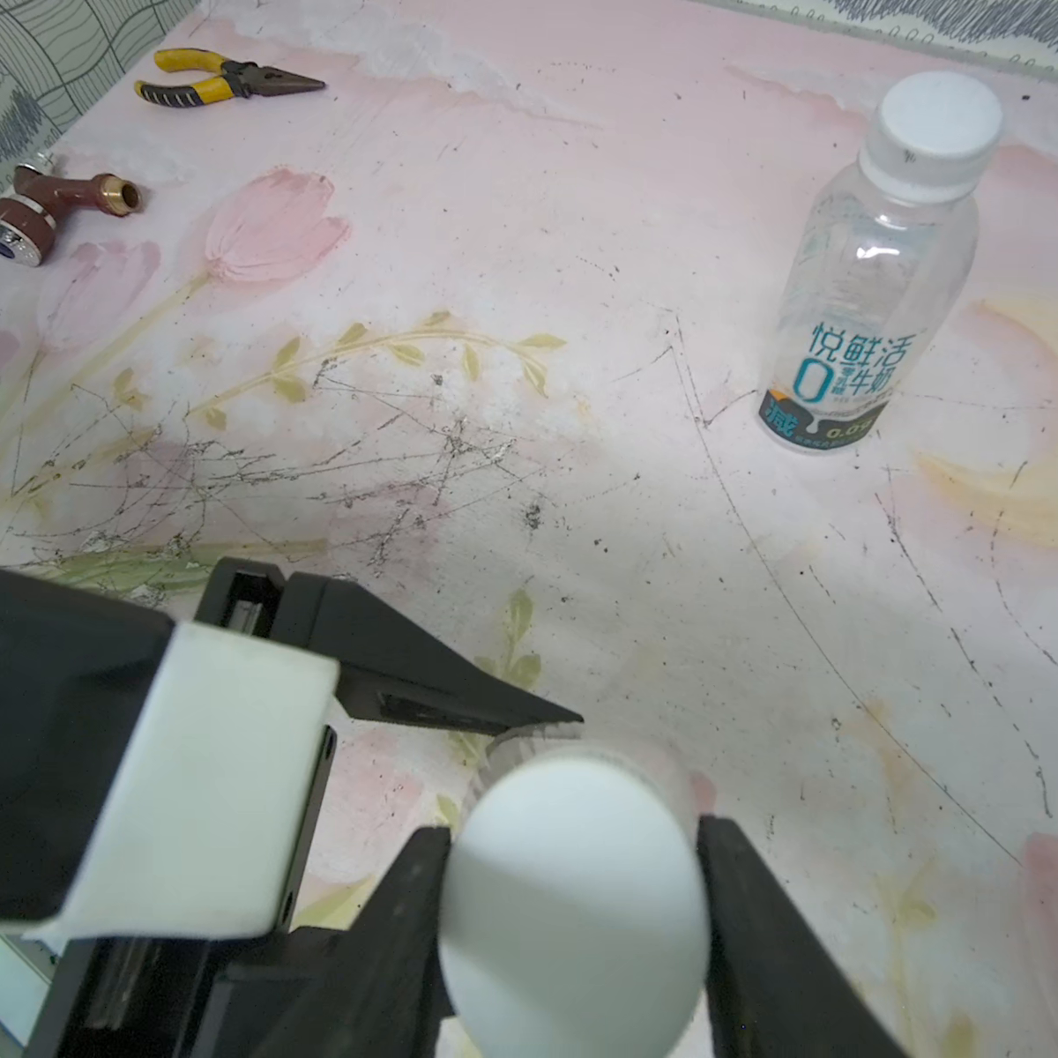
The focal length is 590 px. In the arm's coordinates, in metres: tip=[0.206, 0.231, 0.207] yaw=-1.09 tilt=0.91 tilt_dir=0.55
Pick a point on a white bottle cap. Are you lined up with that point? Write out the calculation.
White bottle cap: at (574, 914)
Spot straight below the gripper: (572, 854)
Offset right in the picture ≈ 0.001 m
Offset up in the picture ≈ -0.006 m
Picture right, in the arm's axes = (cos(yaw), sin(yaw)) = (cos(-1.09), sin(-1.09)) = (0.462, -0.887)
Picture up, in the arm's axes = (-sin(yaw), cos(yaw)) = (0.887, 0.462)
Move = offset right · picture right + offset up · picture up = 0.001 · (0.462, -0.887) + (-0.006) · (0.887, 0.462) = (-0.005, -0.004) m
Goal = tip + move = (0.206, 0.231) + (-0.005, -0.004) = (0.201, 0.227) m
Length of the move = √((-0.005)² + (-0.004)²) = 0.006 m
Lined up (within 0.02 m)? 0.006 < 0.02, so yes
